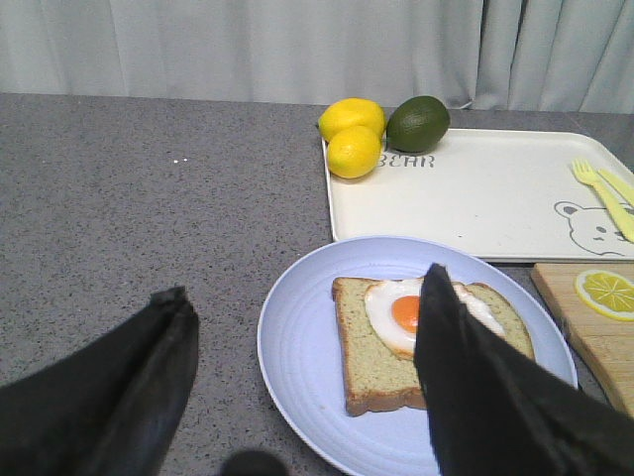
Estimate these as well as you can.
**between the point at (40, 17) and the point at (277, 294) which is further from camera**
point at (40, 17)

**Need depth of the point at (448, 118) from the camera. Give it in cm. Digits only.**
61.2

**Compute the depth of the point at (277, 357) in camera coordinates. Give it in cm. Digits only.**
35.0

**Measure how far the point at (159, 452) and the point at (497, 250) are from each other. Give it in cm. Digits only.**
44.0

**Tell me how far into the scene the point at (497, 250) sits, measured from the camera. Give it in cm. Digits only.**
48.1

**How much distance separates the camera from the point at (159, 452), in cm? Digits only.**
9.3

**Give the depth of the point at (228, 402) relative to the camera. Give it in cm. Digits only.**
33.8

